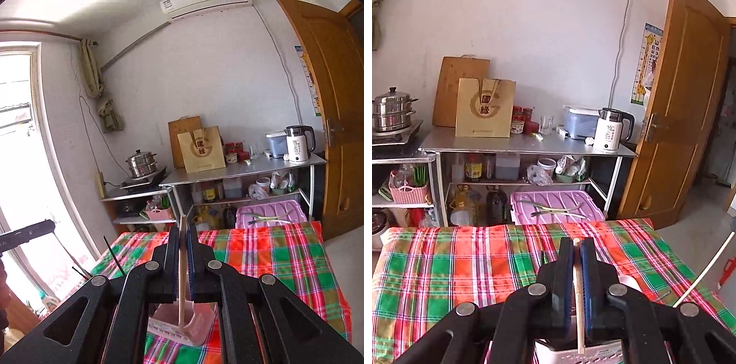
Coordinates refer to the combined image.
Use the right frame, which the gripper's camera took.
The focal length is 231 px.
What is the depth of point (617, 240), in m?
0.631
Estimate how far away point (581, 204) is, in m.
1.504
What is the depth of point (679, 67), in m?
1.223
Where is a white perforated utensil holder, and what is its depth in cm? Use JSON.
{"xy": [581, 359], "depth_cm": 26.4}
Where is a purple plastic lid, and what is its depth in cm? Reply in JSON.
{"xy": [536, 199], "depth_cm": 147.1}
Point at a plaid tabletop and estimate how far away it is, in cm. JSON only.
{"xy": [450, 271], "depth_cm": 41.4}
